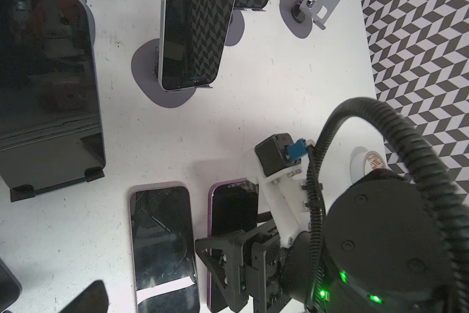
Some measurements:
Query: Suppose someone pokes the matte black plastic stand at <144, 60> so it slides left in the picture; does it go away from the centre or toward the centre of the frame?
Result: away from the centre
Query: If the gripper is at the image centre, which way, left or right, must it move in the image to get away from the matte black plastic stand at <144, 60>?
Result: right
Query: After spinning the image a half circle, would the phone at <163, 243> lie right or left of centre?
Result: right
